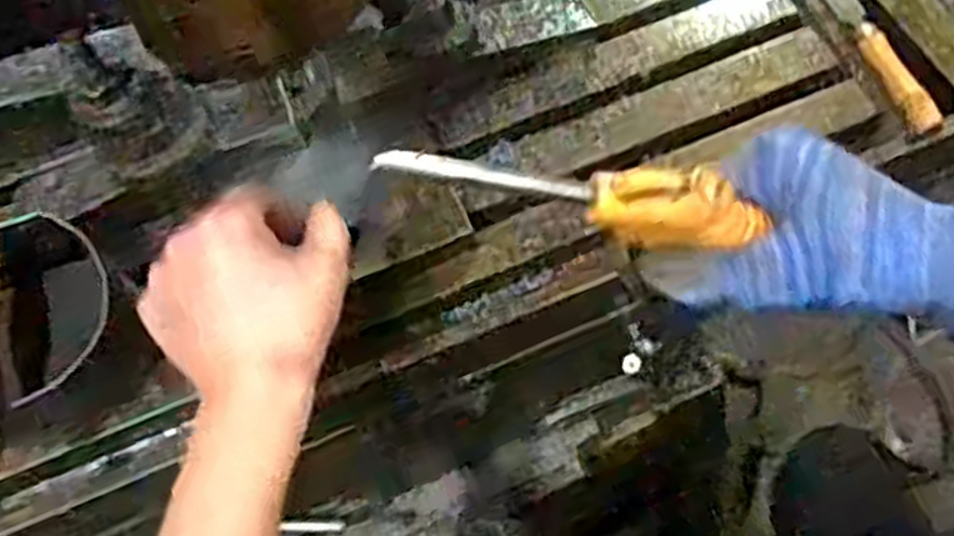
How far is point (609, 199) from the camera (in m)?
0.33
